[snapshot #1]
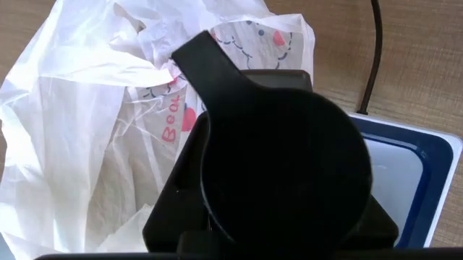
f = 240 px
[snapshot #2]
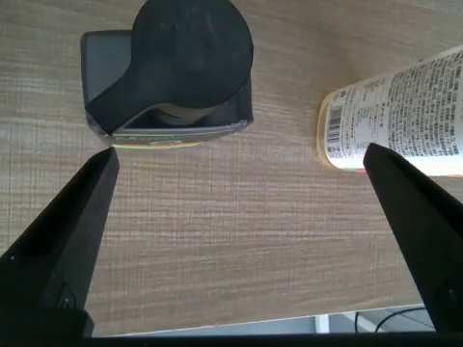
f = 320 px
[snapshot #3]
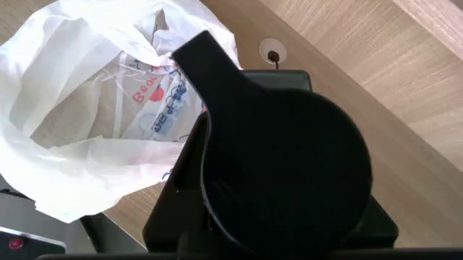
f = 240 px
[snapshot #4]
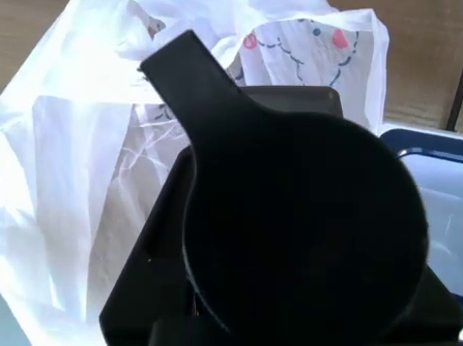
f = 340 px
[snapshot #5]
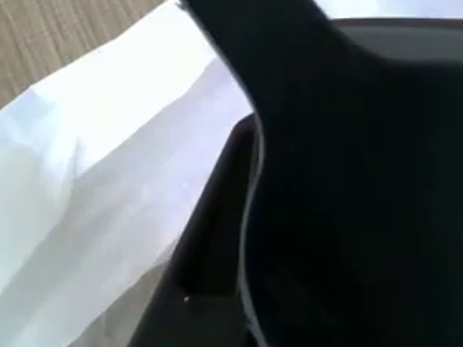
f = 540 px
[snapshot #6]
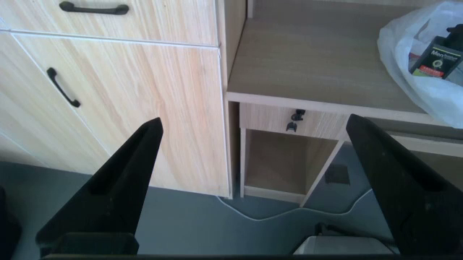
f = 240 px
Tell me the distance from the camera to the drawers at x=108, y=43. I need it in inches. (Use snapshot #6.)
19.4
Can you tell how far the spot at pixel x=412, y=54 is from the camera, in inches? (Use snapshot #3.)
14.9
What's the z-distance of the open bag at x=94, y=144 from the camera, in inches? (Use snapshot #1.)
10.7
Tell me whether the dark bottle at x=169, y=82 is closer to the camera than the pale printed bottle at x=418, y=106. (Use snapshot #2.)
yes
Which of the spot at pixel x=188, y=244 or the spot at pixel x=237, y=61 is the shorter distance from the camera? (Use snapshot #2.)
spot at pixel x=237, y=61
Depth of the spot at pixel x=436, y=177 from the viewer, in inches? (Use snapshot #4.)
7.1
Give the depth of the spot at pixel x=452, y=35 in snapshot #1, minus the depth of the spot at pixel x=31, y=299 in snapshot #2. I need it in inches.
5.4
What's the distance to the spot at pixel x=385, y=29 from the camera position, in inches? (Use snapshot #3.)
14.7
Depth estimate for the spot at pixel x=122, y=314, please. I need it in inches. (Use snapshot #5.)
8.7
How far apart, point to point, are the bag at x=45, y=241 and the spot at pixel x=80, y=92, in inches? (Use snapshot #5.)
2.0
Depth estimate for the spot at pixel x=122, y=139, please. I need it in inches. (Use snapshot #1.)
11.0
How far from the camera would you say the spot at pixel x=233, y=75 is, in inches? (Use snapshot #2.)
3.0
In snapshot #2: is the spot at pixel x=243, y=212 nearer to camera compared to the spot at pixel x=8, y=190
no
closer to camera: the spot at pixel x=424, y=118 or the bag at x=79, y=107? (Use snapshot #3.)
bag at x=79, y=107
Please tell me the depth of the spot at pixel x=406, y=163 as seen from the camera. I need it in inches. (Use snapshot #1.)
5.6
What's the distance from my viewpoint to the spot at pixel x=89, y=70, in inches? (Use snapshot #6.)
22.3
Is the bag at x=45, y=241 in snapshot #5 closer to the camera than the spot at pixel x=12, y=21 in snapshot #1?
yes
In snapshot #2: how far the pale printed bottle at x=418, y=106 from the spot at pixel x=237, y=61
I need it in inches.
4.7
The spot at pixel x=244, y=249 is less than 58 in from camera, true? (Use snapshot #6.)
yes
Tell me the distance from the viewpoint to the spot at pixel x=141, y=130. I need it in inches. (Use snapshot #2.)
4.1
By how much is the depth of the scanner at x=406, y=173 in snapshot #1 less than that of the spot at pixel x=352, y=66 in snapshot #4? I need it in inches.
2.1
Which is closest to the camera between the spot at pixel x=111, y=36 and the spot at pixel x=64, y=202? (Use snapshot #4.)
spot at pixel x=111, y=36
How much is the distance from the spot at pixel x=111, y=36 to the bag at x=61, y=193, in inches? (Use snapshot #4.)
5.6
